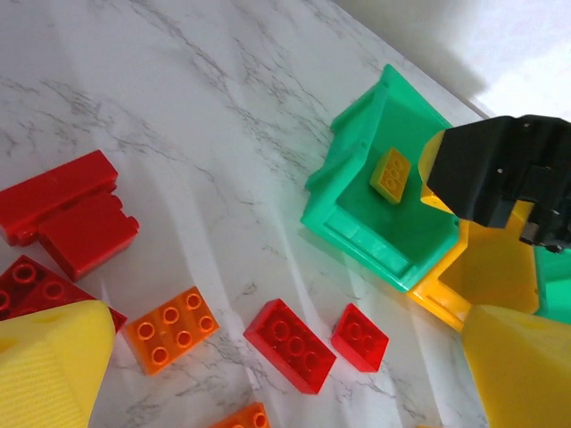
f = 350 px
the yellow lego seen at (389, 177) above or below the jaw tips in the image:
above
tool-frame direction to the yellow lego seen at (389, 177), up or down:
down
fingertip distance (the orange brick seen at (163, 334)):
0.135m
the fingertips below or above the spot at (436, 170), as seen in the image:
below
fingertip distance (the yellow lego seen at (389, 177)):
0.300m
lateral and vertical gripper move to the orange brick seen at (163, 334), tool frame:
left: 0.072m and down: 0.089m
